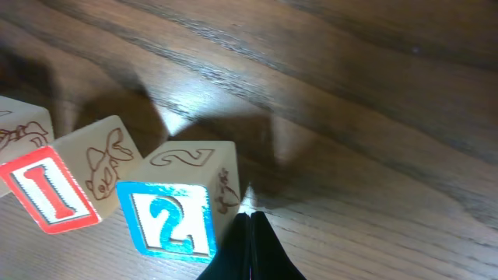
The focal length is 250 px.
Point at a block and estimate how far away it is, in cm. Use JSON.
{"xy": [61, 179], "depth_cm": 7.8}
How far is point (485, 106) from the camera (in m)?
0.072
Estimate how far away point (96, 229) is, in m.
0.132
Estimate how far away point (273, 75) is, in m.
0.082
